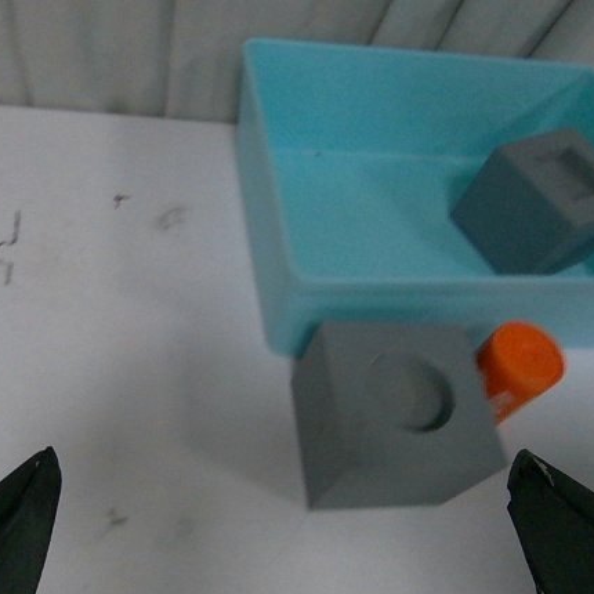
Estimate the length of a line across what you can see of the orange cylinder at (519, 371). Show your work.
Real size ~ 4.2 cm
Endpoints: (493, 334), (536, 395)
Size in the image = sqrt((536 - 493)**2 + (395 - 334)**2) = 75 px
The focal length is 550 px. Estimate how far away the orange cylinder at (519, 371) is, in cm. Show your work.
Distance = focal length * real size / size in the image = 550 * 4.2 / 75 = 30.8 cm
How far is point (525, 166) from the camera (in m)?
0.410
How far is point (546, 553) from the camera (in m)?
0.090
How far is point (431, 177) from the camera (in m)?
0.513
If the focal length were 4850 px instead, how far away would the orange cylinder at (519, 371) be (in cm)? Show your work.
Distance = focal length * real size / size in the image = 4850 * 4.2 / 75 = 271.6 cm
